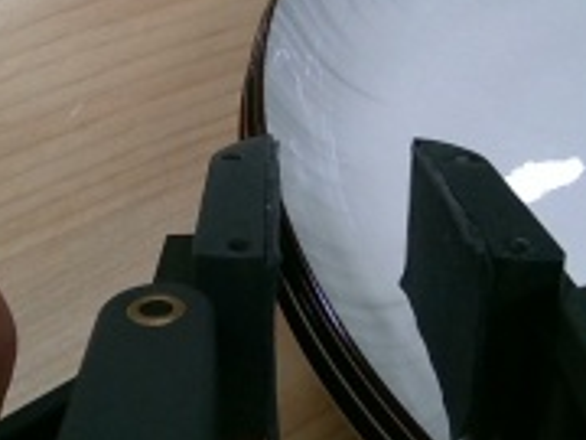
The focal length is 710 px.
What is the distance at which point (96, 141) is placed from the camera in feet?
0.546

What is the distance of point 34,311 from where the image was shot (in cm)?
14.4

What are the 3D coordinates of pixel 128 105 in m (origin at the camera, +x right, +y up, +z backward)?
(-0.041, 0.028, -0.173)

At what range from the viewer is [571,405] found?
0.230 ft

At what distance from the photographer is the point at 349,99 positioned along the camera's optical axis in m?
0.153

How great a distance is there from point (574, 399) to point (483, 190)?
0.085 ft

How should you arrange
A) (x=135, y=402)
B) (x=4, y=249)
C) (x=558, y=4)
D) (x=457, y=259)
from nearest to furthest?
1. (x=135, y=402)
2. (x=457, y=259)
3. (x=4, y=249)
4. (x=558, y=4)

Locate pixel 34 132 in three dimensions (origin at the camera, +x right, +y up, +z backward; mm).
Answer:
(-61, 21, -165)

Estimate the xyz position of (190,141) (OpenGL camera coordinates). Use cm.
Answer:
(-2.5, 1.9, -17.0)

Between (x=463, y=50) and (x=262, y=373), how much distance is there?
0.121 metres

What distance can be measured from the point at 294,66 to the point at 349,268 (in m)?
0.042

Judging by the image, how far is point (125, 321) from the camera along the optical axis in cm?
6.8

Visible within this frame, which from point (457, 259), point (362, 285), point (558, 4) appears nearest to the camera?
point (457, 259)

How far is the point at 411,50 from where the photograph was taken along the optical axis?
0.166 meters

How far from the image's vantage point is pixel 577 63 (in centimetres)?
17.9

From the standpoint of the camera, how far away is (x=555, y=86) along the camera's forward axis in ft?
0.575

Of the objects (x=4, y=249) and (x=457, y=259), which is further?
(x=4, y=249)

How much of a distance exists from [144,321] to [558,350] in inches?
1.59

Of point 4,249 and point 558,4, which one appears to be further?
point 558,4

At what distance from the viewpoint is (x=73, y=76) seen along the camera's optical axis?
0.575 feet

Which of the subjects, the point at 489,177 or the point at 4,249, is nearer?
the point at 489,177

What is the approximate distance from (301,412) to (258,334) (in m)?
0.071

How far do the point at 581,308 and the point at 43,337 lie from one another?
0.106 metres
